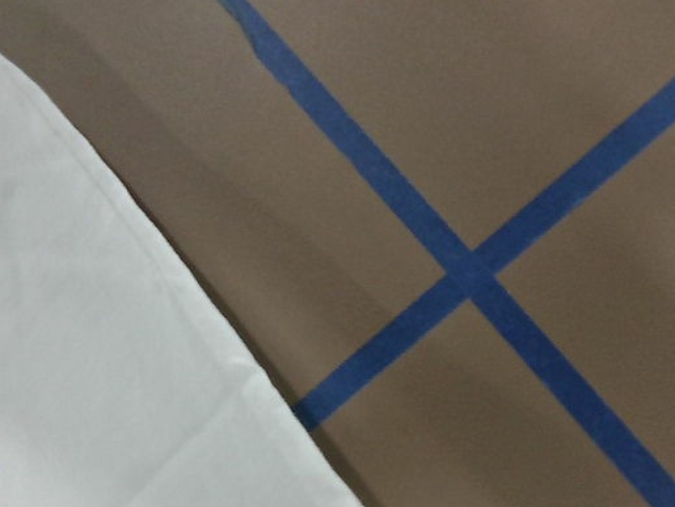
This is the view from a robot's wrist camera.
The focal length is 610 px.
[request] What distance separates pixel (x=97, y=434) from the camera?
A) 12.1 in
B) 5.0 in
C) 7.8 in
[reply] C)
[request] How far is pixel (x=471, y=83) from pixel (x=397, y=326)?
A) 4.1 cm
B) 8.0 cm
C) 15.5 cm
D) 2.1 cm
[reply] B)
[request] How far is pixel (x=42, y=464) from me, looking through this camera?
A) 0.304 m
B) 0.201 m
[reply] B)
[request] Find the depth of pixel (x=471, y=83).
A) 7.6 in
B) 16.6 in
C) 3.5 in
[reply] A)
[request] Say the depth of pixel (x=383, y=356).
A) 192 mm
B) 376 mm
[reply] A)
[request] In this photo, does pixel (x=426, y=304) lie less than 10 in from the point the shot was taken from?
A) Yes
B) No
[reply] A)
